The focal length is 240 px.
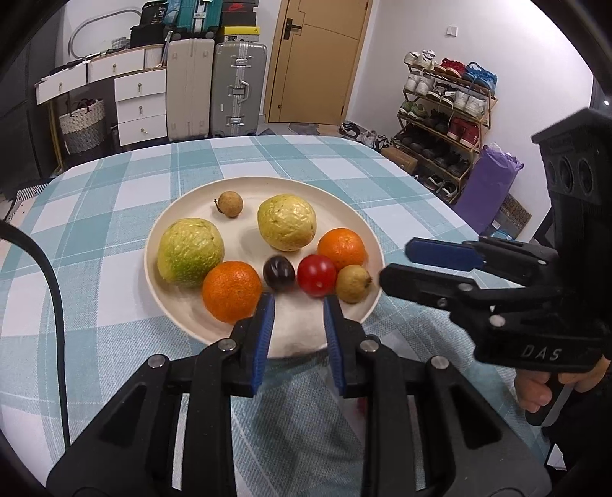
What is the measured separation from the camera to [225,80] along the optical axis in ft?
3.853

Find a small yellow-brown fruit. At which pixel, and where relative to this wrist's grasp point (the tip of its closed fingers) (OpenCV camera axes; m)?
[353, 283], offset (0.038, -0.004, 0.030)

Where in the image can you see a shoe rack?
(444, 114)

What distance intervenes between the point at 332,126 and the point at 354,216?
7.796ft

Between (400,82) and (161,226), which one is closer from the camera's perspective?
(161,226)

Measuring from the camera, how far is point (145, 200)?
0.235 m

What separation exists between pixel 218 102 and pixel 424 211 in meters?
1.444

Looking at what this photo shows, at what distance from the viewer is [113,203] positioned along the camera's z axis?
220mm

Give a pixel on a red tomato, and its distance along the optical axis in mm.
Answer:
(317,274), 165 mm

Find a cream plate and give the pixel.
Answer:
(191, 213)

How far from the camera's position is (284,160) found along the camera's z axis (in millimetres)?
362

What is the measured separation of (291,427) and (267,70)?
2.201 meters

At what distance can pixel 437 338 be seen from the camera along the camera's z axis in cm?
16.5

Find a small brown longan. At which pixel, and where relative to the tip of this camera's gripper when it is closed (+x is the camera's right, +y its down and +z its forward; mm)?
(229, 204), offset (-67, -68, 87)

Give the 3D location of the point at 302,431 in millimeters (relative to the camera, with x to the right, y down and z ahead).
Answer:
(2, 114, 105)

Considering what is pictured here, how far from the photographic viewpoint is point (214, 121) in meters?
1.349

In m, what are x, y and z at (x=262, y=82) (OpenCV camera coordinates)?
(-0.244, -1.026, 1.281)

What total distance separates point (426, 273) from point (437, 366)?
0.055 metres

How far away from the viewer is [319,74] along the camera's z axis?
184.0 centimetres

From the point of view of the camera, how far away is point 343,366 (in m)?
0.073

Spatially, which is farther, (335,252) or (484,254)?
(335,252)

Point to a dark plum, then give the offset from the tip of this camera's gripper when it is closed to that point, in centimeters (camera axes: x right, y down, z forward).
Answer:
(279, 273), offset (-1.4, -1.1, 3.1)

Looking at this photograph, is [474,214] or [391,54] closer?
[474,214]
